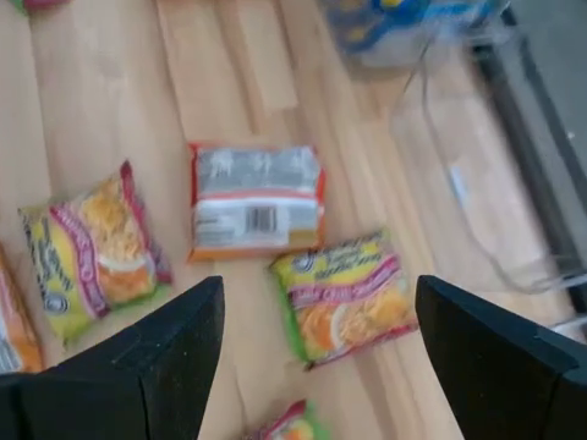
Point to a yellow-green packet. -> [346, 297]
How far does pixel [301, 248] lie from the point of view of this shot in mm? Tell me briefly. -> The photo places pixel [301, 248] at a depth of 389 mm.
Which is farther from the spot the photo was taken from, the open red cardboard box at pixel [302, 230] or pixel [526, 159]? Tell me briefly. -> I can't see the open red cardboard box here.
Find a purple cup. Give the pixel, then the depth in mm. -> I can't tell, because I don't see any purple cup.
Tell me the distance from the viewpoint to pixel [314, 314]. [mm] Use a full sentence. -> The estimated depth of pixel [314, 314] from the camera is 369 mm.
